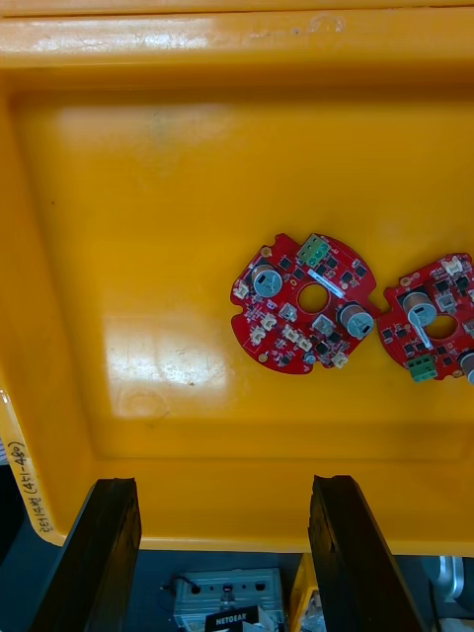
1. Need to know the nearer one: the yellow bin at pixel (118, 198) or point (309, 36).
The closer one is point (309, 36).
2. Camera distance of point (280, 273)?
Close to 23.4 cm.
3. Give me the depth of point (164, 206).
Estimated at 22.6 cm.
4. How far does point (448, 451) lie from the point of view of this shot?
I'd estimate 30.8 cm.
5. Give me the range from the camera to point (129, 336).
26.9 cm, roughly.
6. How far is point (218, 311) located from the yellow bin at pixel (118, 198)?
Looks like 9.3 cm.
